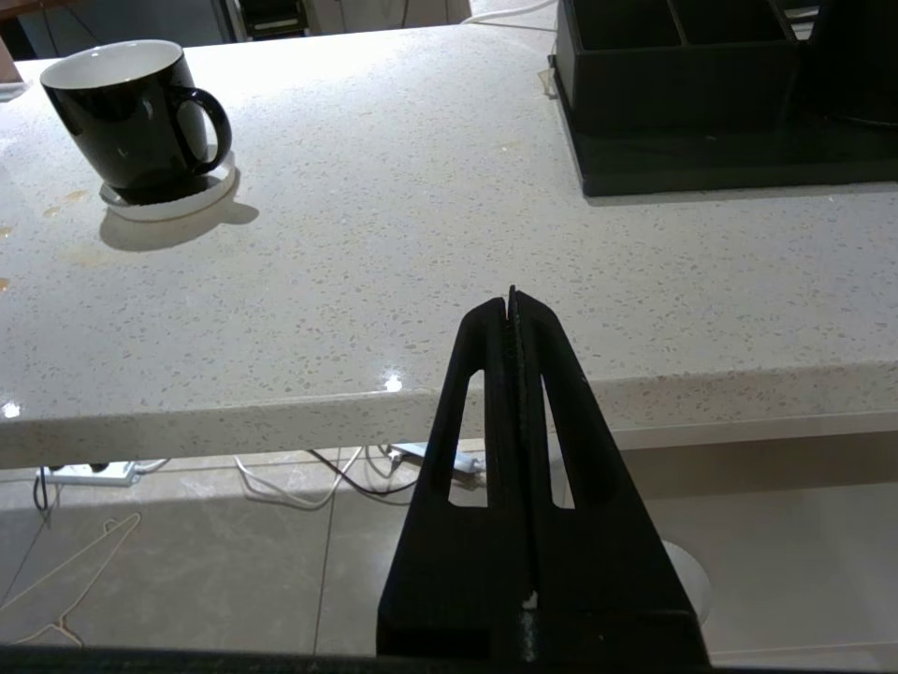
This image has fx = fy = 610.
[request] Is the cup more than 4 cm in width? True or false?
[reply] True.
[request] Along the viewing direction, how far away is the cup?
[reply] The camera is 38.0 cm from the cup.
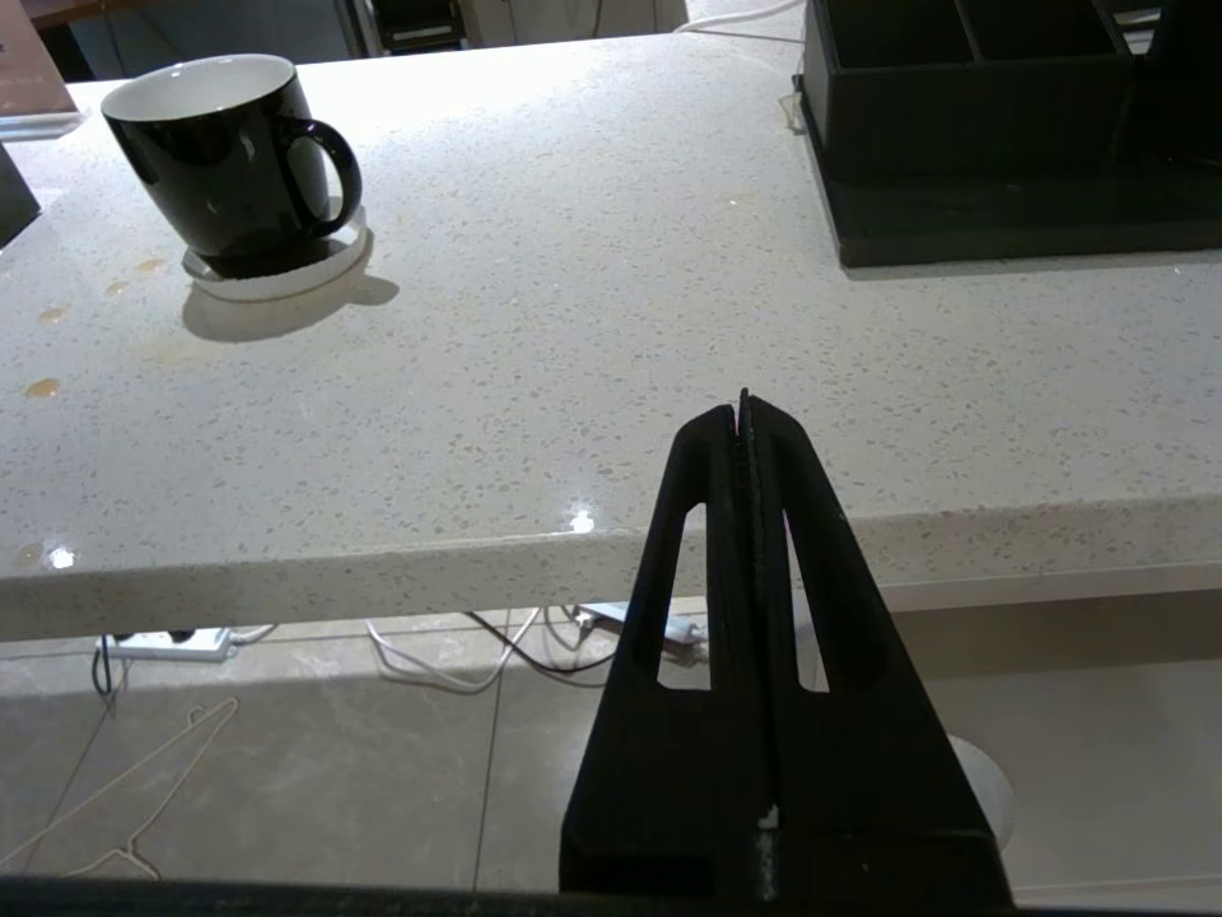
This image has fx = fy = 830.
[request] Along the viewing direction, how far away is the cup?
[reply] The camera is 38.1 cm from the cup.
